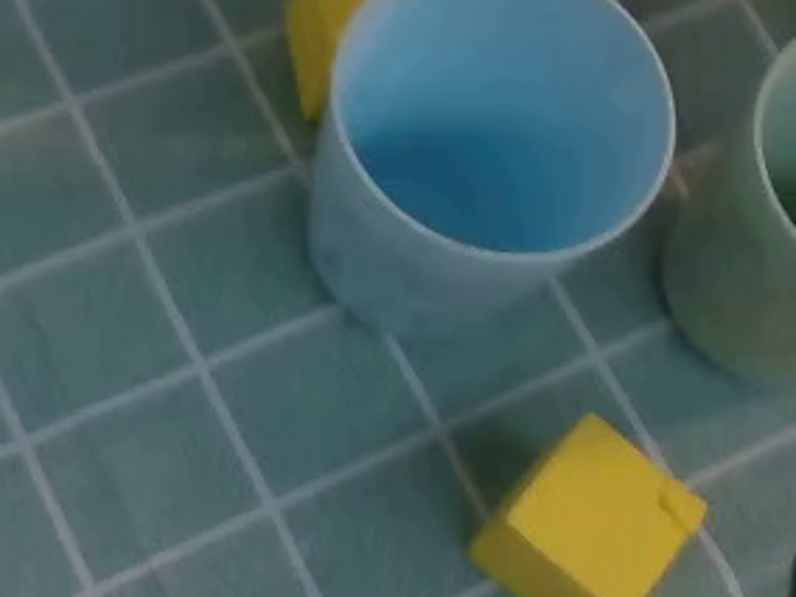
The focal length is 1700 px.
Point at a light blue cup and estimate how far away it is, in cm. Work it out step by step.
Position in the image: (497, 138)
Opposite edges: (309, 241), (630, 19)
Size in pixels = sqrt((630 - 309)^2 + (241 - 19)^2) = 390 px
Actual size: about 9.5 cm
Depth = focal length * actual size / size in pixels = 1700 * 9.5 / 390 = 41.4 cm
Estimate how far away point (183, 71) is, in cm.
45.6
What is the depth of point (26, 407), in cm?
41.1
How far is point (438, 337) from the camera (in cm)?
43.7
